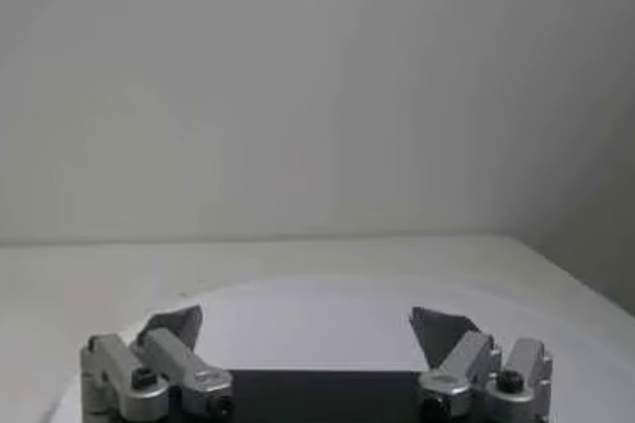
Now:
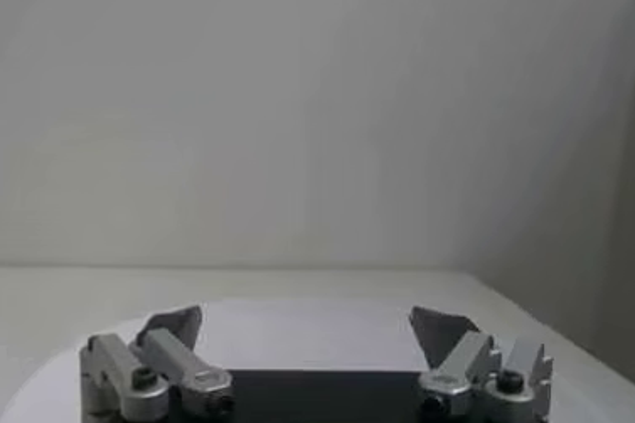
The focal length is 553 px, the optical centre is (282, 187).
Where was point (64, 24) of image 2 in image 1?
[91, 3]
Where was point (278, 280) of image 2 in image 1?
[318, 253]
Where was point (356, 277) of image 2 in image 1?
[397, 247]
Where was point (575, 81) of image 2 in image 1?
[627, 33]
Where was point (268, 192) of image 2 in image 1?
[304, 165]
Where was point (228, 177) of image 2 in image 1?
[263, 151]
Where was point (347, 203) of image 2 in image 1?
[386, 172]
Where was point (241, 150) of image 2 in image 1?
[275, 123]
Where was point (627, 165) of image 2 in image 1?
out of view
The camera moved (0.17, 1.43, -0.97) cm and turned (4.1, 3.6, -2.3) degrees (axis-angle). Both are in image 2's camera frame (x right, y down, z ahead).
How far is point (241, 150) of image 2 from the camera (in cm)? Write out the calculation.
In image 1: (275, 123)
Lens distortion: small
With the camera's turn undone = (275, 123) rotated by (-4.1, -3.6, 2.3) degrees = (242, 162)
Disparity in y = 162 − 150 = 12 px
Pixels from centre = 162 − 187 = -25 px
Depth = (focal length × move down − pixels from centre × move ahead) ÷ disparity = (553 × 1.43 − (-25) × (-0.97)) ÷ 12 = (790.79 − 24.25) ÷ 12 = 766.54 ÷ 12 = 63.9 cm
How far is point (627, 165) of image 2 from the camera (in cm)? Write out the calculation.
In image 1: out of view, so can't triangulate
Depth ≈ 68.8 cm
